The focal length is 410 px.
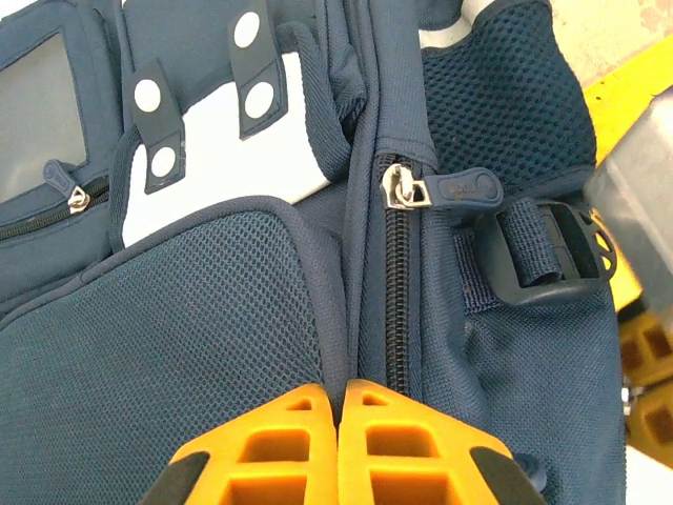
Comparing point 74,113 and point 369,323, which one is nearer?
point 369,323

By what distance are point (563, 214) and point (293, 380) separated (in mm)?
91

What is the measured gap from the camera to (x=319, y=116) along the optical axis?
0.134 m

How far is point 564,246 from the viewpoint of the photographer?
11.9 cm

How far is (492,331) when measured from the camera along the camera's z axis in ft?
0.402

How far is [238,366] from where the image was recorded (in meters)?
0.108

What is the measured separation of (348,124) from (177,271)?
7.0 centimetres

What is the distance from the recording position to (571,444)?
109 millimetres

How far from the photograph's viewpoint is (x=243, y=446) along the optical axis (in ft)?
0.218

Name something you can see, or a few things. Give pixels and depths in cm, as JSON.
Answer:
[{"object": "student bag", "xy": [190, 317], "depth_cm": 11.6}]

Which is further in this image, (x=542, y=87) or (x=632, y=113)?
(x=632, y=113)

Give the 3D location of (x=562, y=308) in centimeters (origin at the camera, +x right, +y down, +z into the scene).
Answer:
(6.9, 1.8, 12.2)

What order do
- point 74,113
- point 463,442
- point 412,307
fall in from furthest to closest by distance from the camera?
1. point 74,113
2. point 412,307
3. point 463,442

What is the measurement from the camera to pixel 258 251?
111mm

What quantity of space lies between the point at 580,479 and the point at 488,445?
67 mm

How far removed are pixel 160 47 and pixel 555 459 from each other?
0.843 ft

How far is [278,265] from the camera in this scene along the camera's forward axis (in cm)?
10.8

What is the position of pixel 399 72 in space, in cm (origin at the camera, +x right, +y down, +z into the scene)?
(2.1, -5.5, 12.5)
